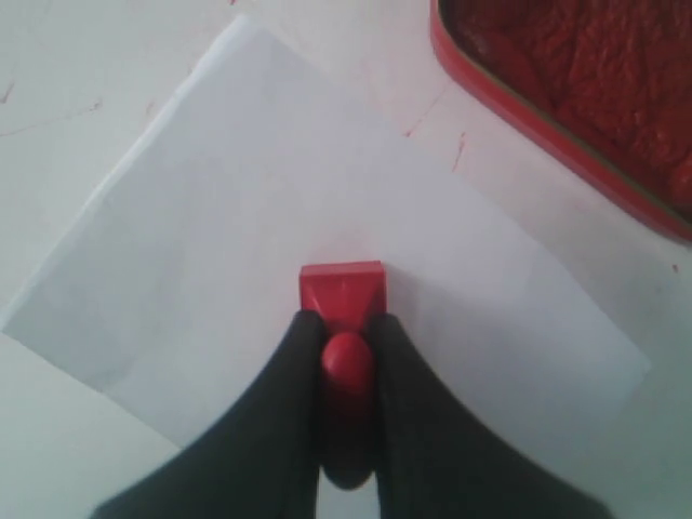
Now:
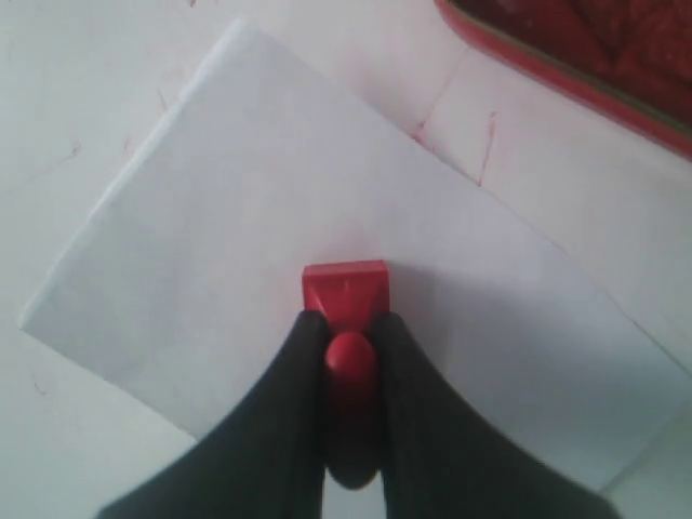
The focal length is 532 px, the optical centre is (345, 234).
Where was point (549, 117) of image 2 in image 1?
[504, 143]
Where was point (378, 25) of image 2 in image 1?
[385, 53]
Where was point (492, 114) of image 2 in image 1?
[463, 134]
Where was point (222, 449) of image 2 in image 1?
on the gripper
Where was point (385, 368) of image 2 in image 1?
on the gripper
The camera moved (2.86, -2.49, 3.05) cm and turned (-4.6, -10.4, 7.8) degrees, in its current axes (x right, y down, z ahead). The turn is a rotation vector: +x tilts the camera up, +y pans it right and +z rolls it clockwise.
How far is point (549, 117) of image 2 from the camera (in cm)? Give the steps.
In image 1: (504, 143)
Lens distortion: small
Without the rotation = (504, 143) rotated by (4.6, 10.4, -7.8) degrees = (602, 60)
Disparity in y = 60 - 117 = -57 px
Pixels from centre = 60 - 234 = -174 px
Depth = (focal length * move down - pixels from centre * move ahead) / disparity = (532 * (-2.49) - (-174) * 3.05) / (-57) = (-1324.68 - (-530.7)) / (-57) = -793.98 / (-57) = 13.9 cm
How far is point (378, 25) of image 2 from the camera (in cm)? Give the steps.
In image 1: (385, 53)
Lens distortion: small
Without the rotation = (385, 53) rotated by (4.6, 10.4, -7.8) degrees = (457, -13)
Disparity in x = 457 - 378 = 79 px
Pixels from centre = 457 - 345 = 112 px
Depth = (focal length * move right - pixels from centre * move ahead) / disparity = (532 * 2.86 - 112 * 3.05) / 79 = (1521.52 - 341.6) / 79 = 1179.92 / 79 = 14.9 cm
